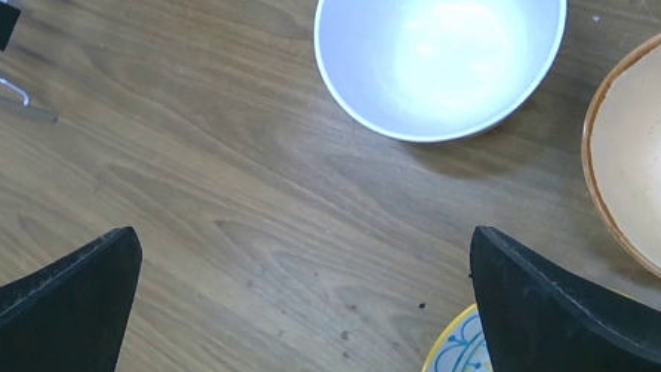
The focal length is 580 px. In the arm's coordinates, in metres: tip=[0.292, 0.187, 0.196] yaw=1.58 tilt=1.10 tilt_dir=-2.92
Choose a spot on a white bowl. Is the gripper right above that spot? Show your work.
White bowl: pixel (442, 12)
Spot straight below the gripper: (442, 256)
Error right in the image: about 0.010 m
Error up in the image: about 0.131 m
Image right, in the arm's axes = (cos(yaw), sin(yaw)) = (cos(1.58), sin(1.58)) = (-0.009, 1.000)
Image up, in the arm's axes = (-sin(yaw), cos(yaw)) = (-1.000, -0.009)
Move = error right * image right + error up * image up = 0.010 * (-0.009, 1.000) + 0.131 * (-1.000, -0.009) = (-0.131, 0.009) m
New position = tip + move = (0.292, 0.187) + (-0.131, 0.009) = (0.161, 0.196) m
Distance to move = sqrt((-0.131)^2 + 0.009^2) = 0.131 m
Lined up (within 0.02 m)? 0.131 >= 0.02, so no
